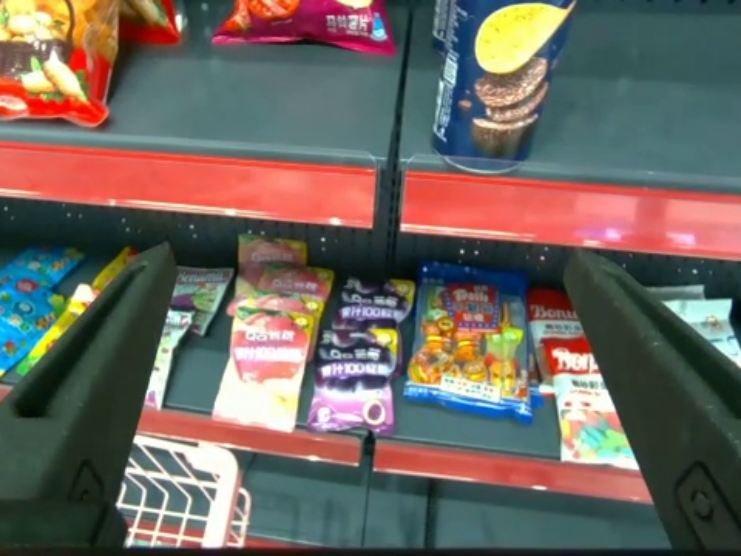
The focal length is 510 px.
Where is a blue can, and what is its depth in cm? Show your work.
Location: (507, 36)
Opposite edges: (441, 75), (547, 89)
Apparent size = √((547 − 441)² + (89 − 75)²) = 107 px
Physical size ≈ 6.2 cm
Distance = focal length × physical size / apparent size = 510 × 6.2 / 107 = 29.6 cm
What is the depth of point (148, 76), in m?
0.432
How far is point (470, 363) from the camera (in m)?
0.666
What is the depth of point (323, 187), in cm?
34.3
